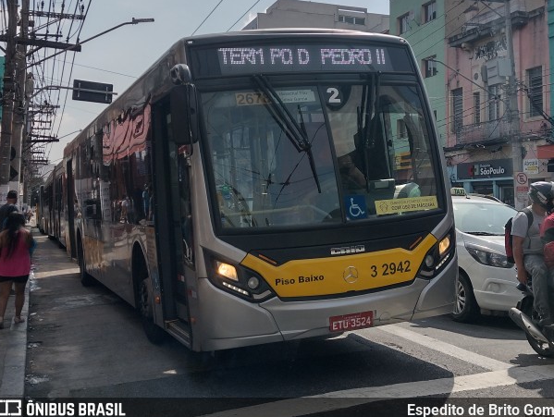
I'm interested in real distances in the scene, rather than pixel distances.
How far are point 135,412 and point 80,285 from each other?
9.84 m

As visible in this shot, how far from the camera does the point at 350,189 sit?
5972 mm

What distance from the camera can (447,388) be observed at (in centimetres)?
579

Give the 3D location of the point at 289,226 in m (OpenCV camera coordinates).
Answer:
(0.10, 0.16, 5.73)

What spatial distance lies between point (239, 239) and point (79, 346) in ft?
12.7

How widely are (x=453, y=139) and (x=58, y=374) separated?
28.0 m

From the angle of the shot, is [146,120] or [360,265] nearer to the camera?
[360,265]

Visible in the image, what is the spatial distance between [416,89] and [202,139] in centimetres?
224

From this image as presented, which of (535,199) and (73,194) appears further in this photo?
(73,194)

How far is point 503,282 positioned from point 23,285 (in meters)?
6.40

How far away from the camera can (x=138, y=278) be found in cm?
842

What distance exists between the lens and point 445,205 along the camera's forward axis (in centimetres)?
644

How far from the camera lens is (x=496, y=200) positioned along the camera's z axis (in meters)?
10.6

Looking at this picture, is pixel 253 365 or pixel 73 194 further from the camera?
pixel 73 194

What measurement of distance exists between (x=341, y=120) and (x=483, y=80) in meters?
24.8

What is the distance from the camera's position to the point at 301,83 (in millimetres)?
6054

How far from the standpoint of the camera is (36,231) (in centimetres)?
5200

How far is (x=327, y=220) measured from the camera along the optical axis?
5.86 metres

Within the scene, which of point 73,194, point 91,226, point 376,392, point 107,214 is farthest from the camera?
point 73,194

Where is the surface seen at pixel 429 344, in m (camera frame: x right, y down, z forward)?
(1.71, 1.52, 7.52)

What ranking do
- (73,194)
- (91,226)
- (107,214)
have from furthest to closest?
(73,194), (91,226), (107,214)

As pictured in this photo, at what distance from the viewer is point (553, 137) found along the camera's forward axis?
83.8ft

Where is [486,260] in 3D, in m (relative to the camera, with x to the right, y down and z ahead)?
(2.68, 0.66, 8.53)
